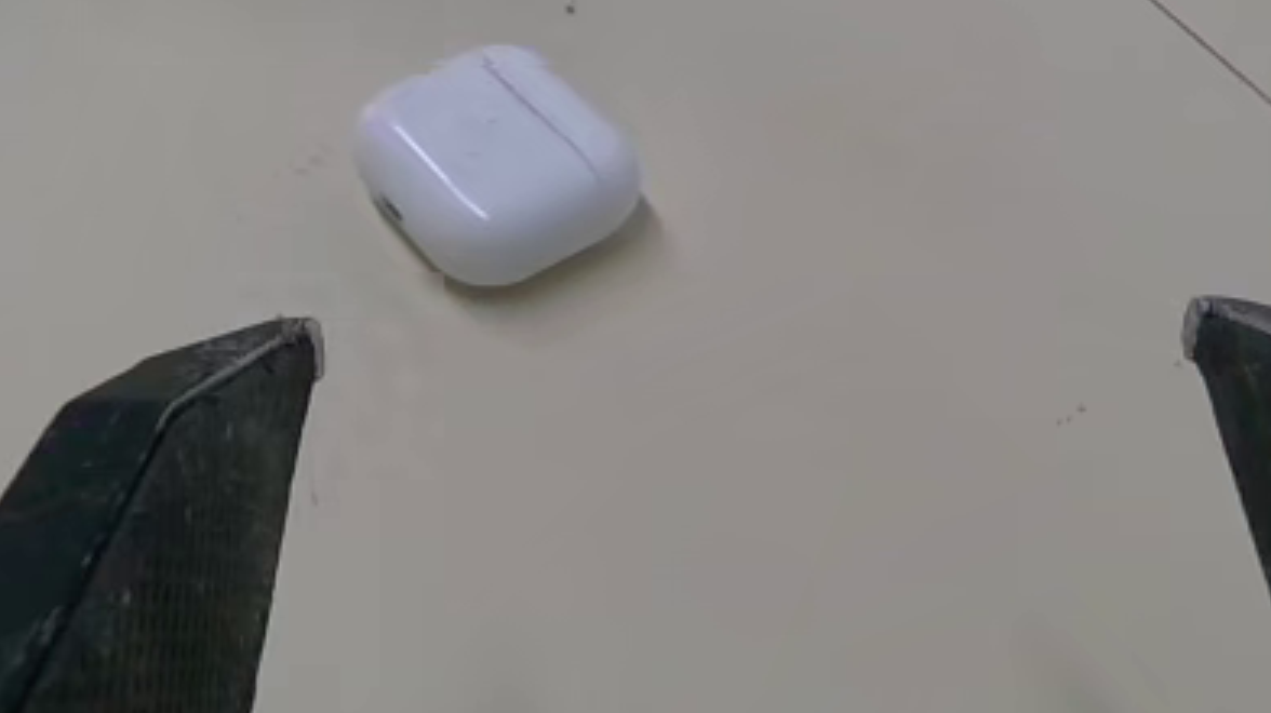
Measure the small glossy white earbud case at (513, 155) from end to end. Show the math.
True size ≈ 4.3 cm
Edge pixels: (390, 217), (599, 113)
Apparent size = sqrt((599 - 390)^2 + (217 - 113)^2) = 233 px
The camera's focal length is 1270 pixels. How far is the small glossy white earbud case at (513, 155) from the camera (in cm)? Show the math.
Distance from the camera = focal length * true size / apparent size = 1270 * 4.3 / 233 = 23.4 cm
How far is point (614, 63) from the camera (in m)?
0.279
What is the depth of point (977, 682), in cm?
16.8
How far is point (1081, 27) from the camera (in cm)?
29.8
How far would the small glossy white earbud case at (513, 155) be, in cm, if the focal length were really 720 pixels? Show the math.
Distance from the camera = focal length * true size / apparent size = 720 * 4.3 / 233 = 13.3 cm
